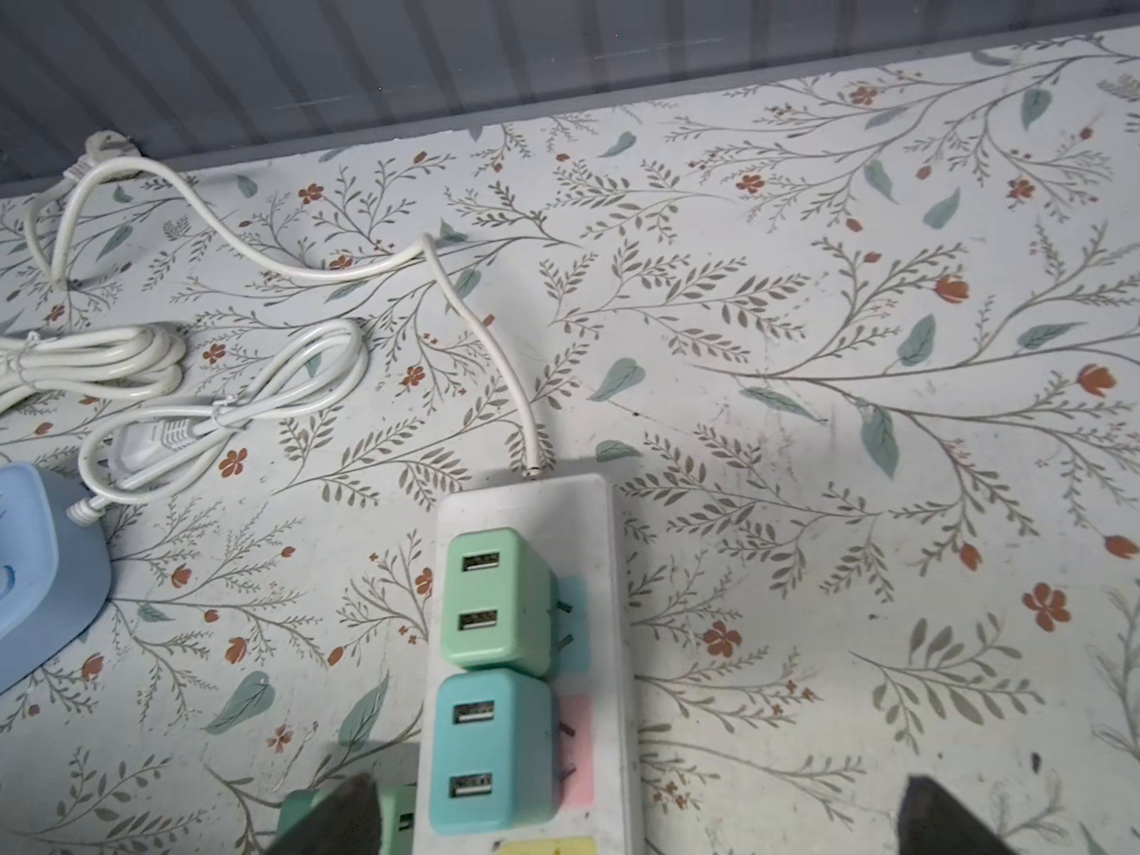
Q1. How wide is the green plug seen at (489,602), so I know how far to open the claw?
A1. 3.6 cm

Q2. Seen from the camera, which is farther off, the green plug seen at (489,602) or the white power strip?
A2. The white power strip

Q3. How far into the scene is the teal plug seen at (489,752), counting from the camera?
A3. 15.9 cm

